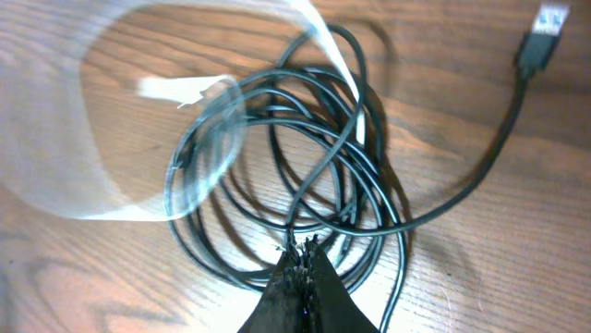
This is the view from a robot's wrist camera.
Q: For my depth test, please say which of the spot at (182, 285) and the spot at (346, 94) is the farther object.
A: the spot at (182, 285)
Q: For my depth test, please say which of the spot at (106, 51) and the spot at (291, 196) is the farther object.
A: the spot at (106, 51)
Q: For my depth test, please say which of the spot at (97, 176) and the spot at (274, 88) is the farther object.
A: the spot at (97, 176)
